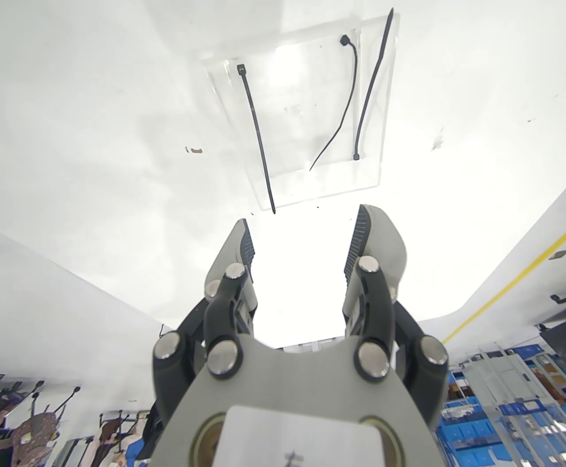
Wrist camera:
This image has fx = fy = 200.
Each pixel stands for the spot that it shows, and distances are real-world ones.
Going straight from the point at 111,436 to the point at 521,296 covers 621.3 cm.
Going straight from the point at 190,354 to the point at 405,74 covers 19.8 cm.
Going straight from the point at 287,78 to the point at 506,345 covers 521.6 cm.
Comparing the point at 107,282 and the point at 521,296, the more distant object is the point at 521,296.
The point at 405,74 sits 13.8 cm from the camera.
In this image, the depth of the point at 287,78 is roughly 13.1 cm.
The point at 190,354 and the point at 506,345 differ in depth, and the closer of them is the point at 190,354.
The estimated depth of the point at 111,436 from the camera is 317.8 cm.
